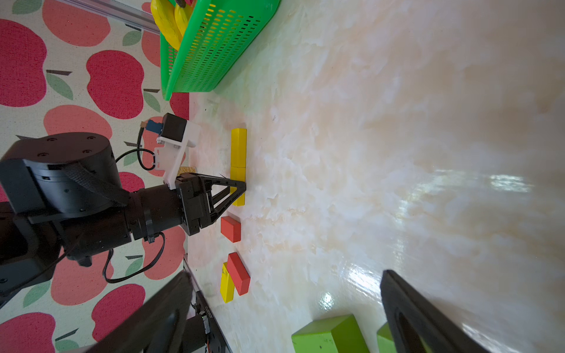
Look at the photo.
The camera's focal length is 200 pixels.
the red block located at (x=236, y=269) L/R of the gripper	left
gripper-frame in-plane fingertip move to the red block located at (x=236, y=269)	left: 8 cm, down: 20 cm
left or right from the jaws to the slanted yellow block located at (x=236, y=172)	left
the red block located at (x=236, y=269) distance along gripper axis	17 cm
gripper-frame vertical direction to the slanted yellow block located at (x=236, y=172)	down
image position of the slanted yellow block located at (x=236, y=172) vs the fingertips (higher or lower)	higher
